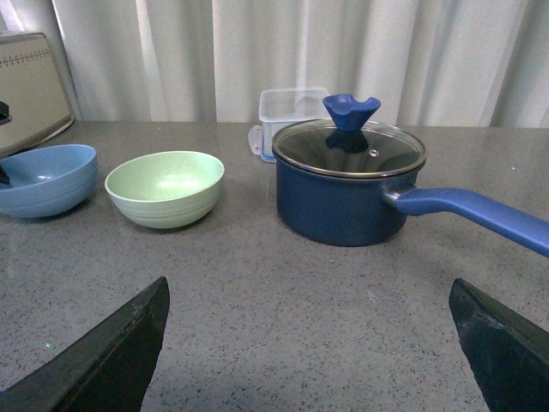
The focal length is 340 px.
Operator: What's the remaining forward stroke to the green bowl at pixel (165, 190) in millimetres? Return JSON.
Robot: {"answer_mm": 329}
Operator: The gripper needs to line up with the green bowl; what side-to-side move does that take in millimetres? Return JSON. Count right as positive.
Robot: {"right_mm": -155}
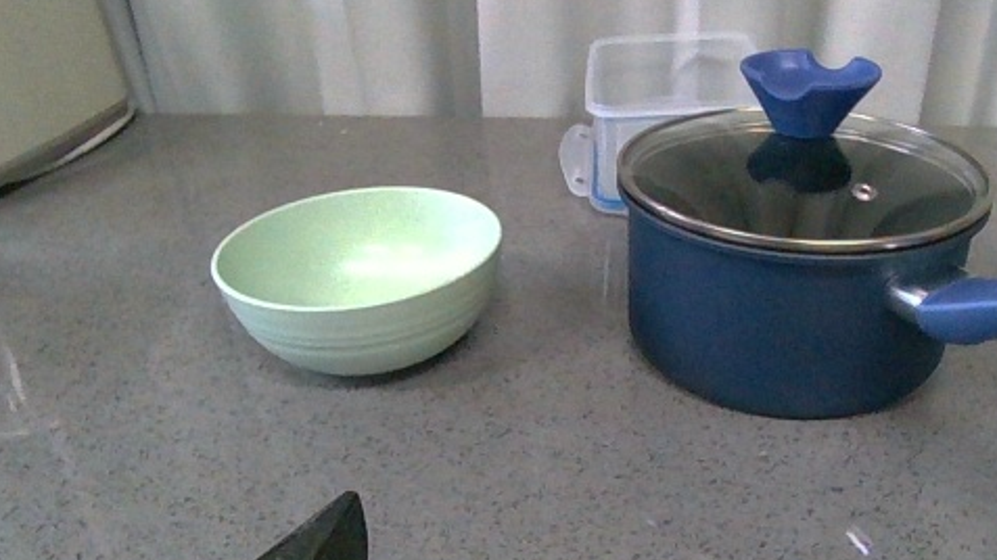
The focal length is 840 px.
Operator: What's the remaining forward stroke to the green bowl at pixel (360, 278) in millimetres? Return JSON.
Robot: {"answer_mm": 331}
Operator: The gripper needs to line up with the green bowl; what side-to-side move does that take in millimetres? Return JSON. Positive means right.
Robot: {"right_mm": -153}
